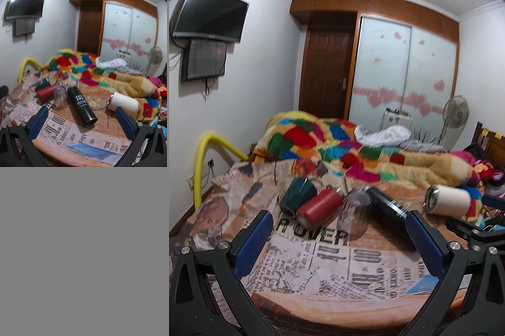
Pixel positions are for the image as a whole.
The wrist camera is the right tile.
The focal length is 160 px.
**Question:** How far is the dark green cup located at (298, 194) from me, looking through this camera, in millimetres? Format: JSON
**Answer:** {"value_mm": 358}

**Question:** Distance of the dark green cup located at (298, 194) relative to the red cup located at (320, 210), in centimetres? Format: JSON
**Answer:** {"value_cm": 6.5}

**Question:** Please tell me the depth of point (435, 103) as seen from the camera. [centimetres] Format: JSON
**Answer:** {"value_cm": 185.7}

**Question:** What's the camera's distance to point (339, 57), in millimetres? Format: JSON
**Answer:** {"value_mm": 2271}

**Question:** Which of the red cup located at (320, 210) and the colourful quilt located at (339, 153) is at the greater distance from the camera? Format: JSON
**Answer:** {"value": "colourful quilt"}

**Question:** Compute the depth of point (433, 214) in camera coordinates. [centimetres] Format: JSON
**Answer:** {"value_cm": 38.2}

